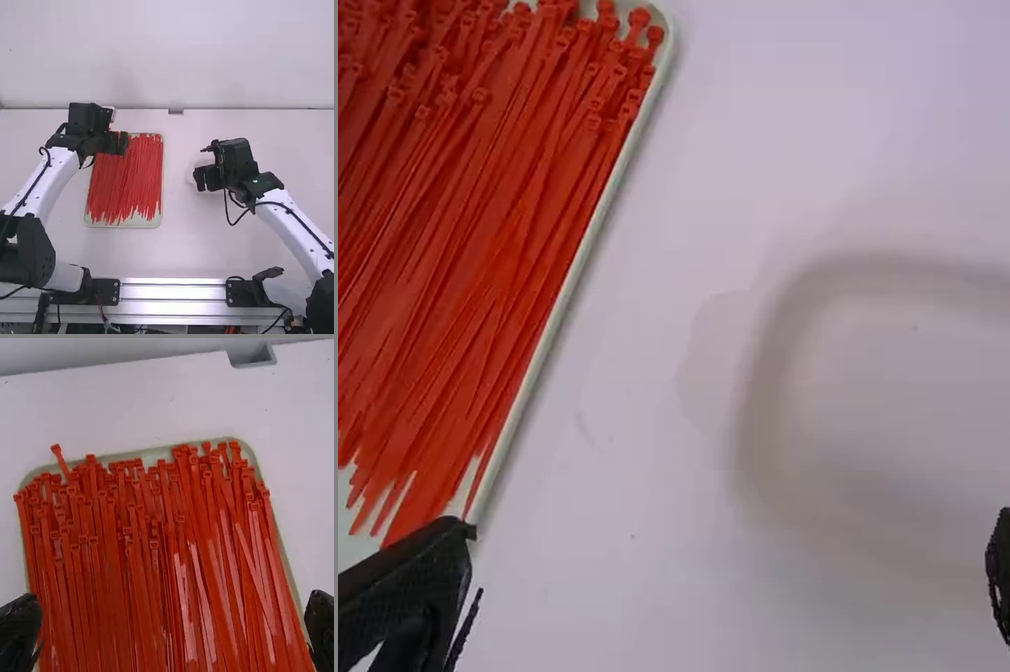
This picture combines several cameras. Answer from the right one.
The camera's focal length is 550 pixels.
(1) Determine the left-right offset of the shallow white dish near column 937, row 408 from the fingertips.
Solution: For the shallow white dish near column 937, row 408: 9.5 centimeters right.
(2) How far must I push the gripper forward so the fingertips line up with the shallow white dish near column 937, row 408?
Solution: Roughly 14.5 centimeters.
